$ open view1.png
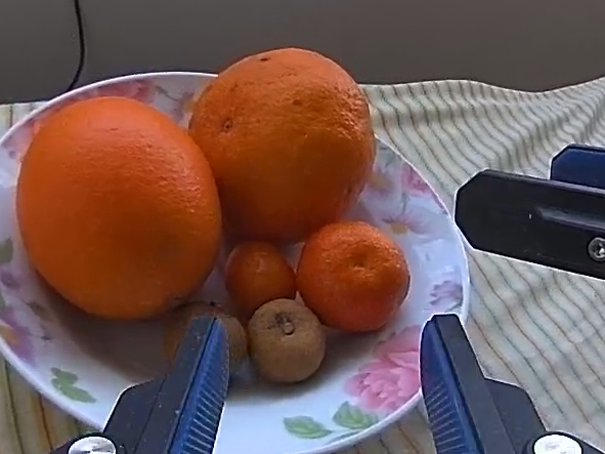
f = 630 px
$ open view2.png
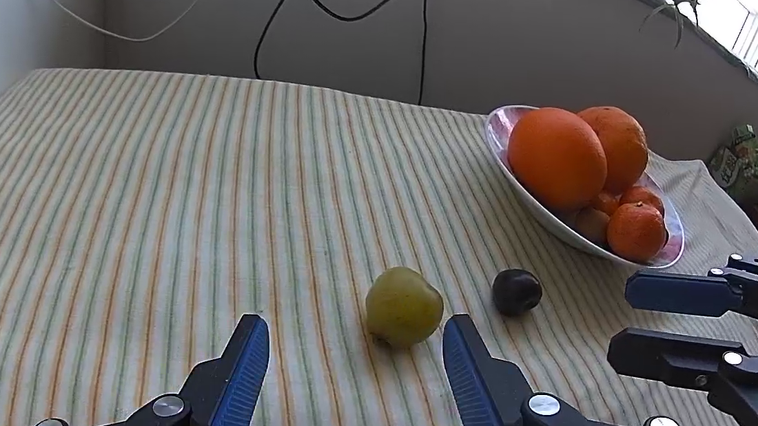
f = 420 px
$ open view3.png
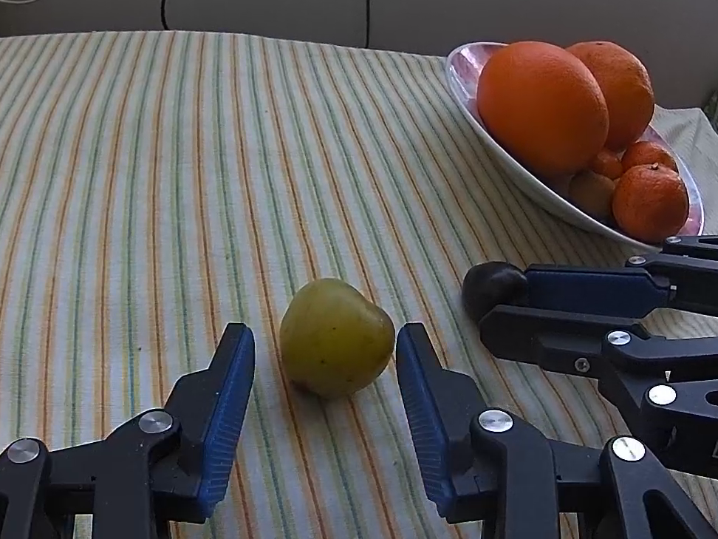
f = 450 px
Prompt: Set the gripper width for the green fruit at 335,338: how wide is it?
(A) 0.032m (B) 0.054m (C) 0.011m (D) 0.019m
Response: A

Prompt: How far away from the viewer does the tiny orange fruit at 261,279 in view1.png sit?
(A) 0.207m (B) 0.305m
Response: A

